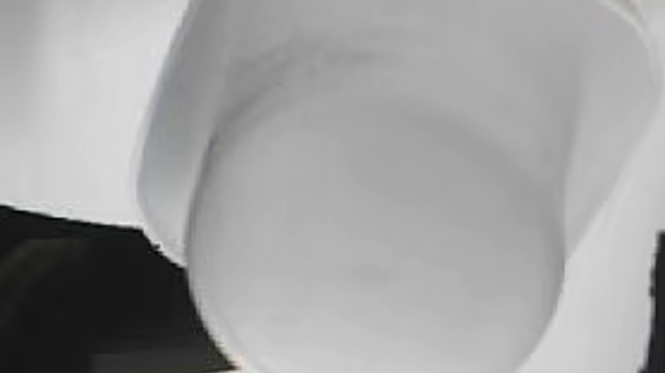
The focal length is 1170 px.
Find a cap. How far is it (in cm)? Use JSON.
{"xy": [379, 233], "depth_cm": 11.6}
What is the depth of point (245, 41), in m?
0.13
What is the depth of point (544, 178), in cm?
11.6
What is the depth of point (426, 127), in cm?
11.1
